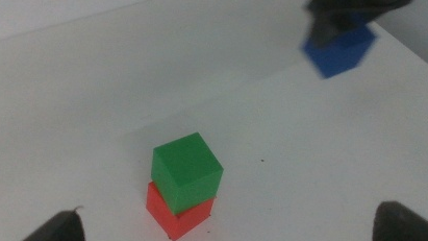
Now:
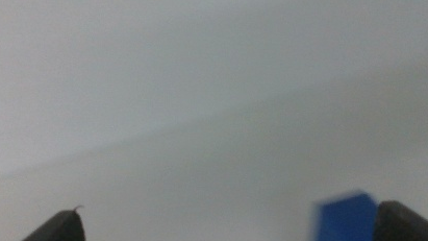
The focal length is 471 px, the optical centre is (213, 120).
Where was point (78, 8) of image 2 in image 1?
out of view
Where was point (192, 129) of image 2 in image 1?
[46, 41]
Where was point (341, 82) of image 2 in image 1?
out of view
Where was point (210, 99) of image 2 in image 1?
[65, 8]
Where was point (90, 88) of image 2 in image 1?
out of view
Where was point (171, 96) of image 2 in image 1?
[18, 4]
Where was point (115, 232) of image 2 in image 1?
out of view
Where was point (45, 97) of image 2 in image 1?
out of view
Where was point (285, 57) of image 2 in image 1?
out of view
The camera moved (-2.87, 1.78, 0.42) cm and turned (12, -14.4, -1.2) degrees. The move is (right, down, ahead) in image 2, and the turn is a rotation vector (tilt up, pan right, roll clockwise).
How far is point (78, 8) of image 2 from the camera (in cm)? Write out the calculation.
In image 1: out of view, so can't triangulate
Depth ≈ 56.7 cm
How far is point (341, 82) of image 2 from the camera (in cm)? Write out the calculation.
In image 1: out of view, so can't triangulate
Depth ≈ 82.2 cm
